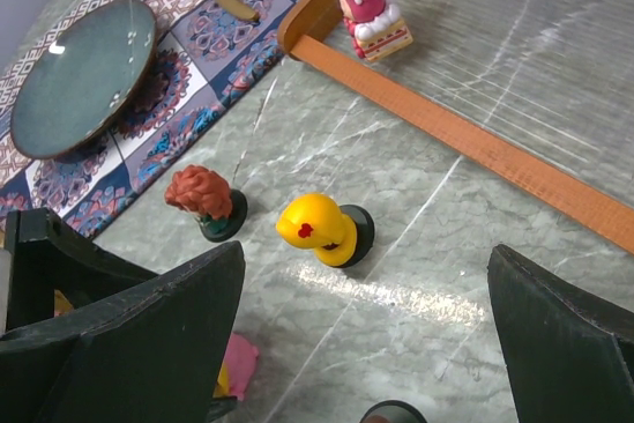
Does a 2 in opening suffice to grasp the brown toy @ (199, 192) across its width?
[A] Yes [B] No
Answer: A
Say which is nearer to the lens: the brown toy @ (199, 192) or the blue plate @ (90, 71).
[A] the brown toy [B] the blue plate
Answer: A
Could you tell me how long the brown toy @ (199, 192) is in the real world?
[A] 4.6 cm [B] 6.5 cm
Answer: B
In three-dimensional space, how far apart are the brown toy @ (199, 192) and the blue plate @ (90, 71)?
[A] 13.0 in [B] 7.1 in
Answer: A
